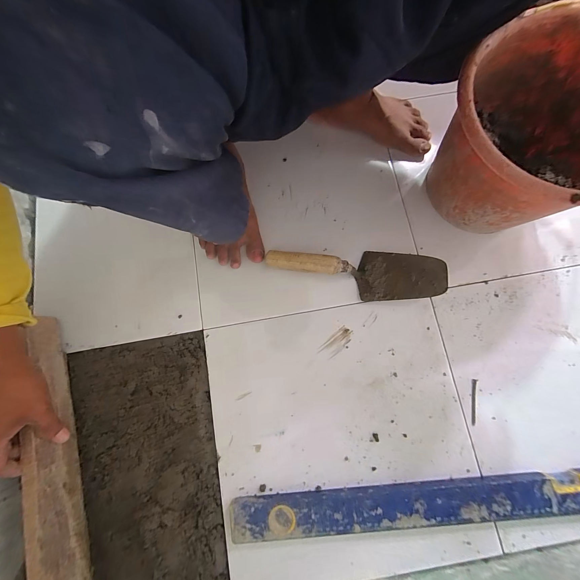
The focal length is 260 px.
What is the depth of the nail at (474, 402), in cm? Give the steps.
Endpoints: (474, 378), (472, 426)
Actual size ≈ 7.7 cm
Apparent size = √((474 − 472)² + (426 − 378)²) = 48 px
Depth = focal length × actual size ÷ apparent size = 260 × 7.7 ÷ 48 = 41.7 cm
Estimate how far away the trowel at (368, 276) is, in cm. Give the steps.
Endpoints: (265, 264), (447, 266)
Actual size ≈ 30.9 cm
Apparent size = √((447 − 265)² + (266 − 264)²) = 182 px
Depth = focal length × actual size ÷ apparent size = 260 × 30.9 ÷ 182 = 44.1 cm
